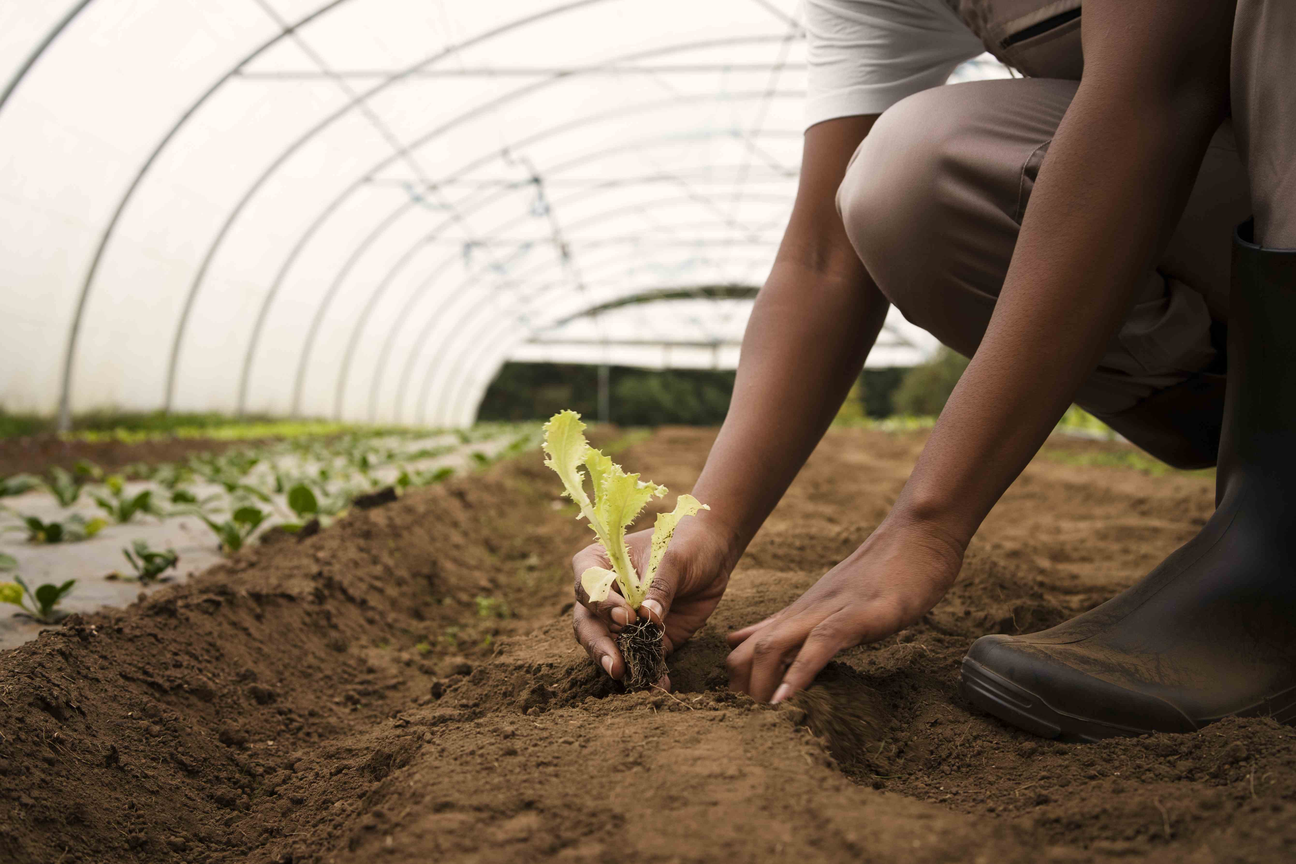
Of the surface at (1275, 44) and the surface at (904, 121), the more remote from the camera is the surface at (904, 121).
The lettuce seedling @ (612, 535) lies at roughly 61.3 cm from the camera.
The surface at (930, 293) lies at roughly 75.9 cm from the camera.
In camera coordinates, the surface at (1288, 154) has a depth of 55.8 cm.
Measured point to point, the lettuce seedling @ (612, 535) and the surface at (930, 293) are 30.8 cm apart.
